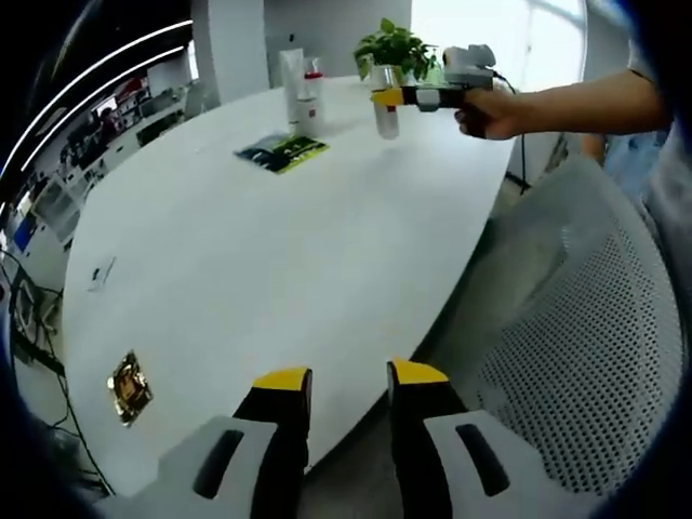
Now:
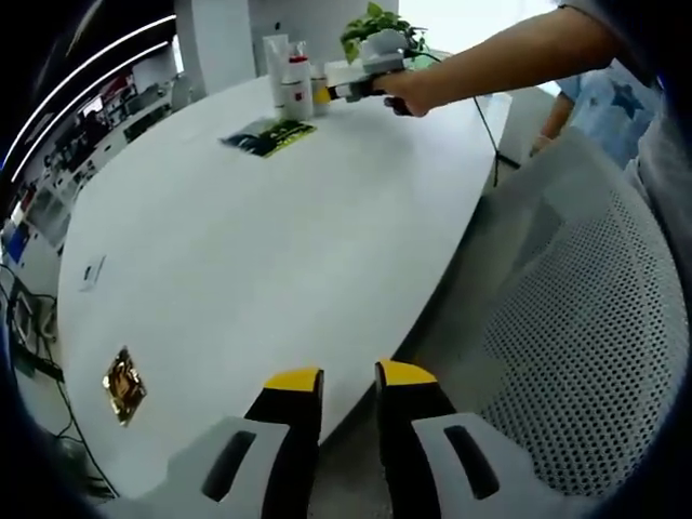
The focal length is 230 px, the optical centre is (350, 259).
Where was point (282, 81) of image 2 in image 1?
[297, 97]
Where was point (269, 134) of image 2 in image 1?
[283, 150]
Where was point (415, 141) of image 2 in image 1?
[427, 162]
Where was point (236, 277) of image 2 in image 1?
[248, 290]
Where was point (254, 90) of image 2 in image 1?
[269, 103]
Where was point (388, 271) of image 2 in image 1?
[398, 291]
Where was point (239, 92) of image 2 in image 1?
[253, 105]
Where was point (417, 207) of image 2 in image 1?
[428, 227]
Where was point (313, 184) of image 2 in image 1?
[326, 202]
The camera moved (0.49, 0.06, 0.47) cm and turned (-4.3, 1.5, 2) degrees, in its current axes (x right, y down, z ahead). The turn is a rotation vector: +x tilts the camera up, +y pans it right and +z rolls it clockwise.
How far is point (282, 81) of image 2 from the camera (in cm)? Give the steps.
Match in image 1: (297, 97)
Lens distortion: too large to triangulate
Depth by eye ≈ 30.1 cm
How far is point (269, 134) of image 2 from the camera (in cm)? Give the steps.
Match in image 1: (283, 150)
Lens distortion: too large to triangulate
Depth by eye ≈ 32.9 cm
